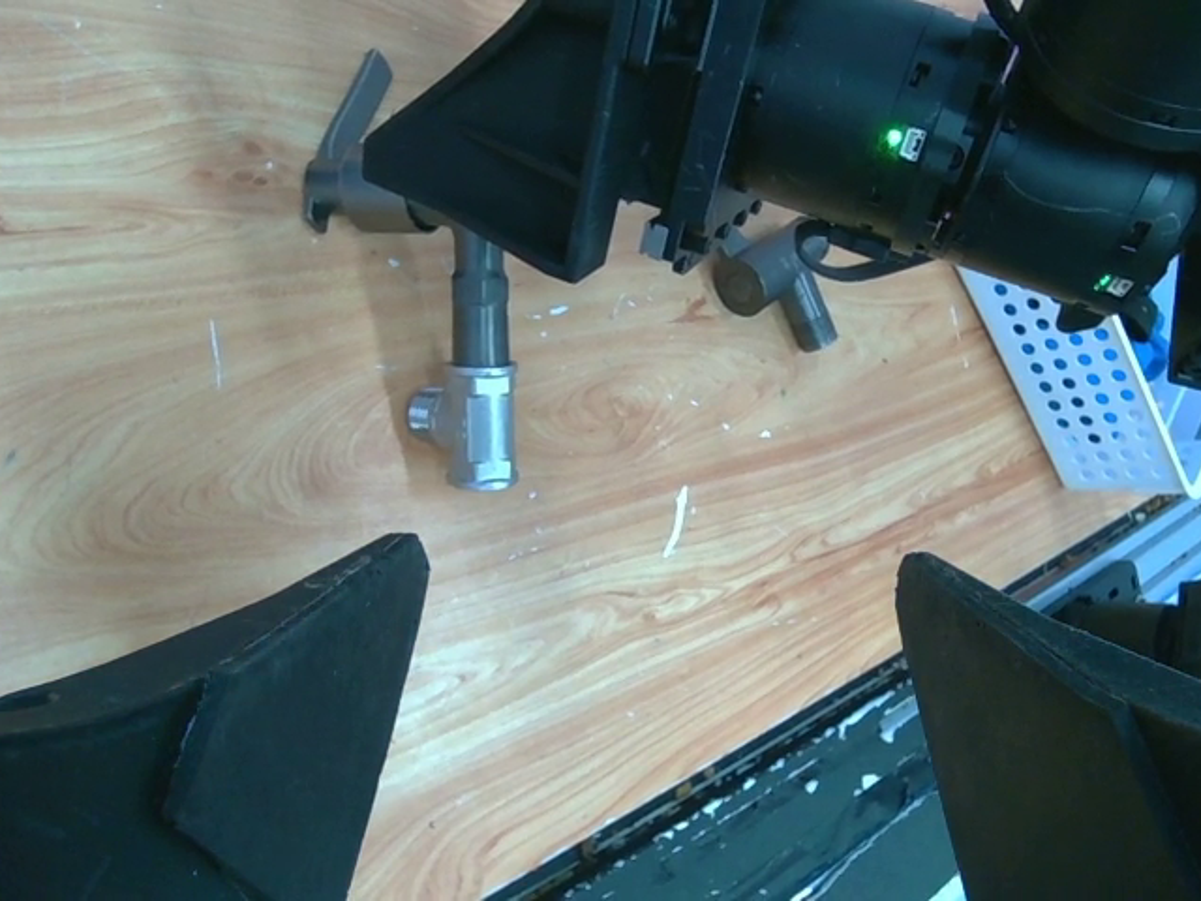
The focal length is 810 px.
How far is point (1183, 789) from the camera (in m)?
0.067
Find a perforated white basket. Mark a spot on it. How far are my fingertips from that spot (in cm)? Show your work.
Where the fingertips would meet: at (658, 560), depth ≈ 14.9 cm
Perforated white basket: at (1124, 430), depth ≈ 51.2 cm
Ahead = object depth − fingertip depth = 51.2 − 14.9 = 36.3 cm
Right of the fingertips ≈ 29.6 cm
Down from the fingertips ≈ -3.6 cm
Straight-line distance = √(ahead² + right² + down²) = √(36.3² + 29.6² + (-3.6)²) = 47.0 cm
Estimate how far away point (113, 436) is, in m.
0.243
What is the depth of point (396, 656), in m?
0.137
